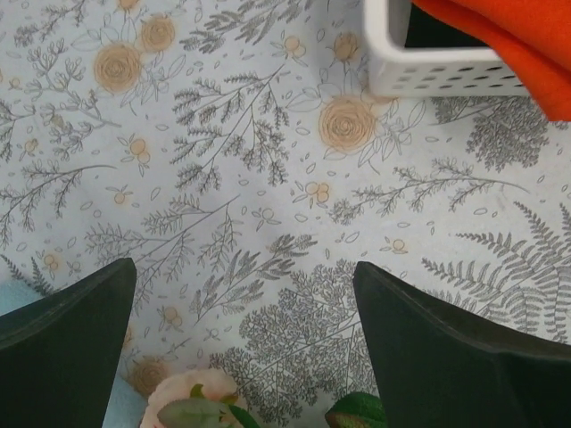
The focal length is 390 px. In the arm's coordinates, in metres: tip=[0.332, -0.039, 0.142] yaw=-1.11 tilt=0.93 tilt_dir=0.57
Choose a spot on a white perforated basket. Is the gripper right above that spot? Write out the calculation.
White perforated basket: at (463, 71)
Where the gripper would land: (275, 252)
Error right in the image ≈ 0.107 m
Error up in the image ≈ 0.101 m
Image right, in the arm's axes = (cos(yaw), sin(yaw)) = (cos(-1.11), sin(-1.11)) = (0.445, -0.896)
Image up, in the arm's axes = (-sin(yaw), cos(yaw)) = (0.896, 0.445)
Move = error right · image right + error up · image up = 0.107 · (0.445, -0.896) + 0.101 · (0.896, 0.445) = (0.138, -0.051) m
Goal = tip + move = (0.332, -0.039) + (0.138, -0.051) = (0.470, -0.090) m
Length of the move = √(0.138² + (-0.051)²) = 0.147 m
Lined up (within 0.02 m)? 0.147 ≥ 0.02, so no
